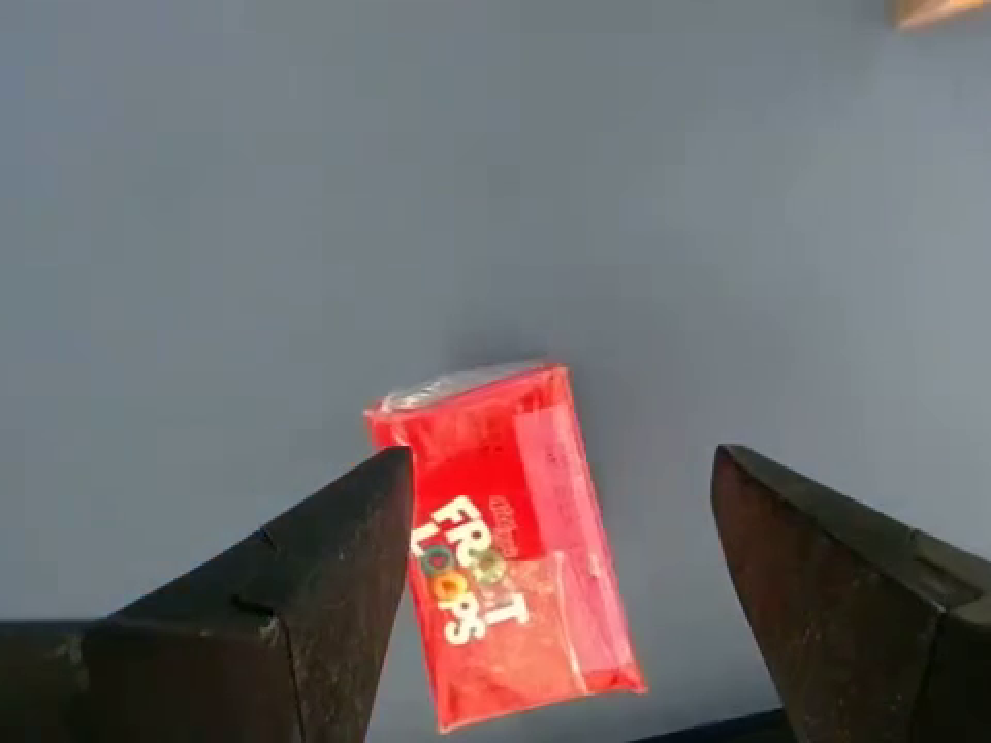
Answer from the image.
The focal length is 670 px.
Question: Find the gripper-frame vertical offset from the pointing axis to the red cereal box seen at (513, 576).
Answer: Down: 1.5 in

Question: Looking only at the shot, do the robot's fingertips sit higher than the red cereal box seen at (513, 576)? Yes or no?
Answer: Yes

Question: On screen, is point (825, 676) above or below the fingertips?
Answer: Below

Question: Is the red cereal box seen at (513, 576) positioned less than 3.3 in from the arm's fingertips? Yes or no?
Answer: Yes

